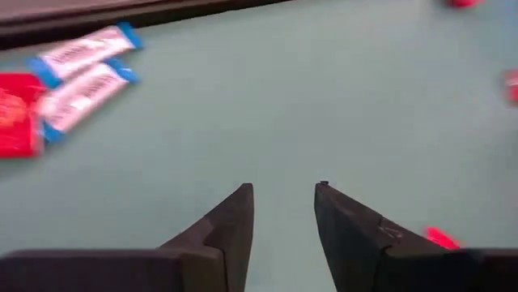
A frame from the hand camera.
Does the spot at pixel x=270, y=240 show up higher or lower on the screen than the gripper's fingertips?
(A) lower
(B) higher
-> A
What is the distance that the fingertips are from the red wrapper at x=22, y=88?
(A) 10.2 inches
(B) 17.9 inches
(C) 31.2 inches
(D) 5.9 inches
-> A
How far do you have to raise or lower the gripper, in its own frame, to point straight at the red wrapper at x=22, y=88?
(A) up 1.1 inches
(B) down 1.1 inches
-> A
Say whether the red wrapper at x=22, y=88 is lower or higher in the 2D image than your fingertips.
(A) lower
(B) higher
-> B
